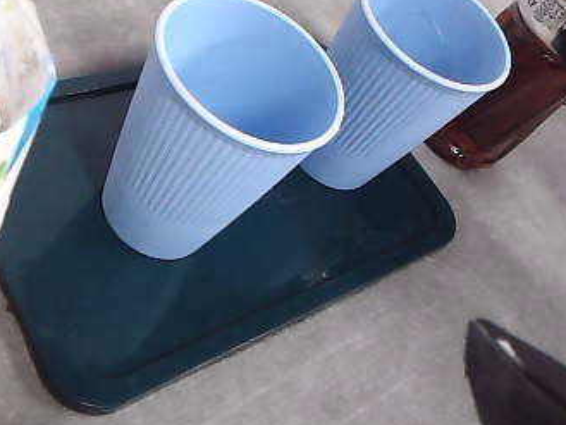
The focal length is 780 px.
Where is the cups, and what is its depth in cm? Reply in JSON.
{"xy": [214, 124], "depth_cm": 28.3}
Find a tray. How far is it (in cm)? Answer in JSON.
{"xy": [153, 331], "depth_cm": 34.6}
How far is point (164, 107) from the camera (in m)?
0.30
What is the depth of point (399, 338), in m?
0.41
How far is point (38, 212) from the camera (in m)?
0.36
